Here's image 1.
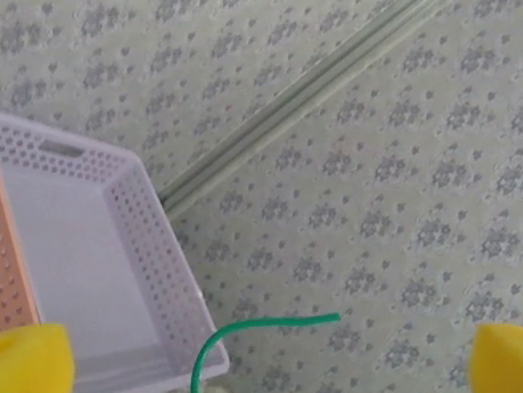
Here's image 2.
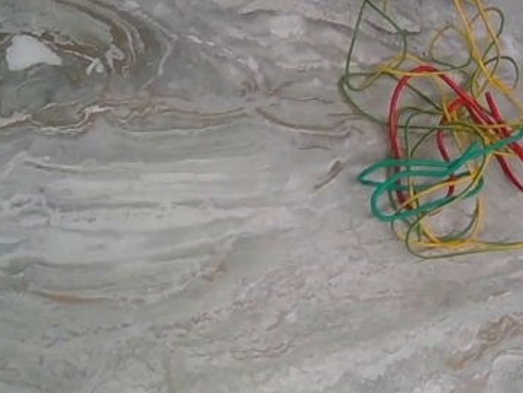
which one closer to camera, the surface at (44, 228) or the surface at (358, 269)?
surface at (44, 228)
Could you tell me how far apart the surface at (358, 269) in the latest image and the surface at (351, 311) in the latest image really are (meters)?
0.022
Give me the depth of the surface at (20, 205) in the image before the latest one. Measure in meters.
0.636
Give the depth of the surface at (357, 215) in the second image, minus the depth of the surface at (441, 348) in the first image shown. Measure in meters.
-0.424
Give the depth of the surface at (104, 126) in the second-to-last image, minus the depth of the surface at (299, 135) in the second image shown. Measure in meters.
0.439
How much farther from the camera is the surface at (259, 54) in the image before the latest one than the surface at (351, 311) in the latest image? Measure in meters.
0.487
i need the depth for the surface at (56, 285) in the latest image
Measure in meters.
0.232
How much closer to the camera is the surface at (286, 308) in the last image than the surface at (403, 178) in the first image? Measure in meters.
0.518
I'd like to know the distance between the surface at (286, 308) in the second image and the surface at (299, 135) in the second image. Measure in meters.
0.092
